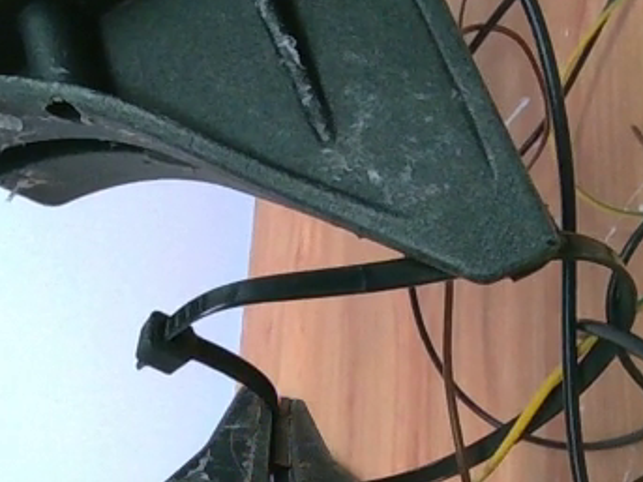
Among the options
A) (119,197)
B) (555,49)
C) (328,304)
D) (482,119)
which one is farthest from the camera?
(119,197)

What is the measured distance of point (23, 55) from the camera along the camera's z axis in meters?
0.135

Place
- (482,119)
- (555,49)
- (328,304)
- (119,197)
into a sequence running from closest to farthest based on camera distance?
(482,119) → (555,49) → (328,304) → (119,197)

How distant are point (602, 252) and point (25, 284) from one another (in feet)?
1.971

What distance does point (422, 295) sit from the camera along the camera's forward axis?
1.185 feet

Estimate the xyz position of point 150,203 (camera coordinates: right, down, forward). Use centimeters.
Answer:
(-16.4, -3.5, 70.2)

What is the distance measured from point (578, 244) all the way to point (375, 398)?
11.26 inches

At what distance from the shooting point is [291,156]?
11.7 cm

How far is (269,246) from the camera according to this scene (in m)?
0.648

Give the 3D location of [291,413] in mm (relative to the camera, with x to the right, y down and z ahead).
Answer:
(-5, 30, 127)

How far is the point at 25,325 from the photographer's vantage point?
0.620 m

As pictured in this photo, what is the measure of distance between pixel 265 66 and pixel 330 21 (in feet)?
0.041

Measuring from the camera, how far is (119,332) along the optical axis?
0.649 meters

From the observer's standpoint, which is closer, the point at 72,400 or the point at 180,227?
the point at 72,400

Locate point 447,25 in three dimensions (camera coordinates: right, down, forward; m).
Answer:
(0.018, -0.031, 0.110)

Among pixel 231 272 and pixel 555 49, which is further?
pixel 231 272

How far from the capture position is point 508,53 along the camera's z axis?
337mm

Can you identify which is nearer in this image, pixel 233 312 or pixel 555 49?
pixel 555 49

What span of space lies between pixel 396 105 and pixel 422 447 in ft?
0.811

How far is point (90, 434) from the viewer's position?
2.004 feet

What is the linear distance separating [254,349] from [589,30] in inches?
16.09

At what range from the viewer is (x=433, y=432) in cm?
32.3
